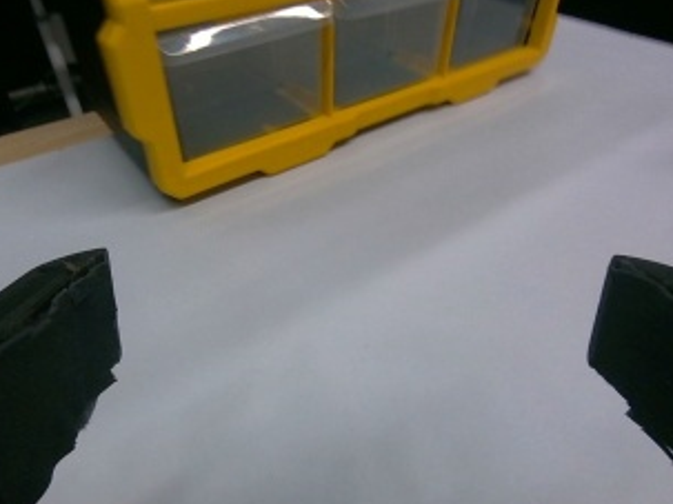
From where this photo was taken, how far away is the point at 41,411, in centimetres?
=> Approx. 6.5 centimetres.
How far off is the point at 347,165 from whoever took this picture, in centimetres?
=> Approx. 35.6 centimetres.
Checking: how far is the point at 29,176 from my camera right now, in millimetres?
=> Approx. 335 millimetres.
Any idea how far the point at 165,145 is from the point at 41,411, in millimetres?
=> Approx. 238 millimetres.
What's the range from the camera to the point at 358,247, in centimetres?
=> Approx. 28.9 centimetres.
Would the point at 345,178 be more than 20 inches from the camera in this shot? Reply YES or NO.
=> NO.
